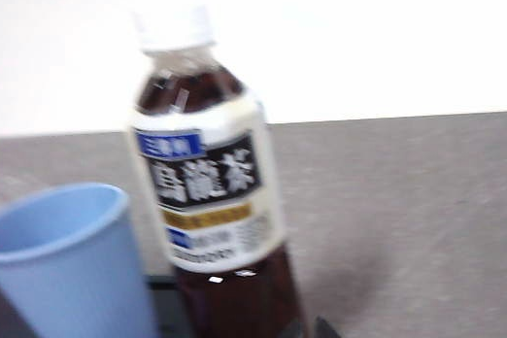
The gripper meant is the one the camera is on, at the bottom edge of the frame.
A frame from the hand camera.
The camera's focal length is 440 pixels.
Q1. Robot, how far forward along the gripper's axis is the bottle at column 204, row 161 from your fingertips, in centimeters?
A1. 7.7 centimeters ahead.

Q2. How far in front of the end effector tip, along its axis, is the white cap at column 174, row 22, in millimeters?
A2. Around 89 millimeters forward.

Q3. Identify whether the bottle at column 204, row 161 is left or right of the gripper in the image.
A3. Easy: left.

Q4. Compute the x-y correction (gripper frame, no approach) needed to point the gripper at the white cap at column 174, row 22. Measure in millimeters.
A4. You'd move 53 millimeters left and 85 millimeters up.

